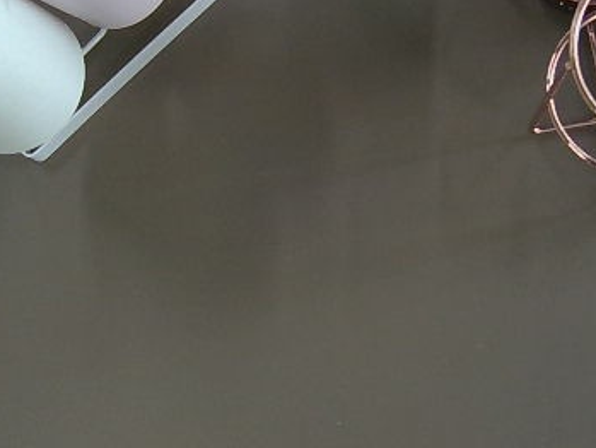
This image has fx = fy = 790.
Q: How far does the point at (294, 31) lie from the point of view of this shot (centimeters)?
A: 46.3 cm
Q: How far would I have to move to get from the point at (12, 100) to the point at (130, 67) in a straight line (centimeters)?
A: 12.5 cm
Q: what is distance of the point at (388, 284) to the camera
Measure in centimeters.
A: 43.7 cm
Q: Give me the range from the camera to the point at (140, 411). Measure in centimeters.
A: 44.7 cm
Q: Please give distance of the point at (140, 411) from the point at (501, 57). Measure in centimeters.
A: 28.3 cm
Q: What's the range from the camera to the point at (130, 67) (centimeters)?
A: 46.5 cm
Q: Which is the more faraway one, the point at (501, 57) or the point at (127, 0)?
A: the point at (501, 57)
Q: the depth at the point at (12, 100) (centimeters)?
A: 34.9 cm
